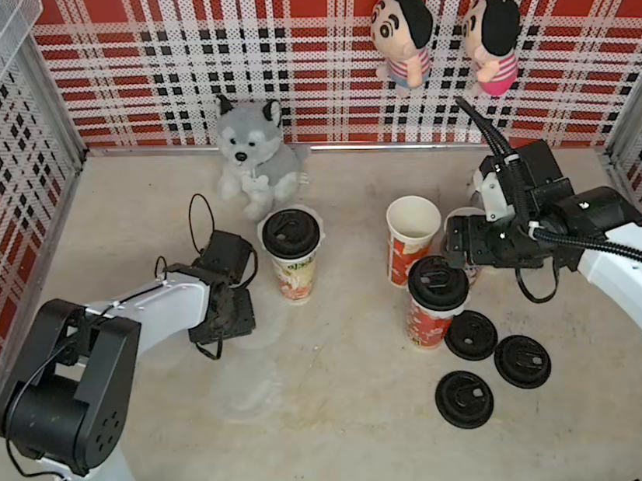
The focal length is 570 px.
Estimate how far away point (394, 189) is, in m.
1.184
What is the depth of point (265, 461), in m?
0.835
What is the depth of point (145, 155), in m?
1.266
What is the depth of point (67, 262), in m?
1.069
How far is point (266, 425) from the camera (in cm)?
86.2
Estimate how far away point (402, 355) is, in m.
0.936
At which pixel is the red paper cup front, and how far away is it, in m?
(427, 332), 0.875 m
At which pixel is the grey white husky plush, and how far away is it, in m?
(259, 166), 1.040 m
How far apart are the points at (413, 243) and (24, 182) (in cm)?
73.7
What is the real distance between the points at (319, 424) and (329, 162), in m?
0.551
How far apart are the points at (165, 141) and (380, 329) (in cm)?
65.3
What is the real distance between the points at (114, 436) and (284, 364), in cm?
44.4
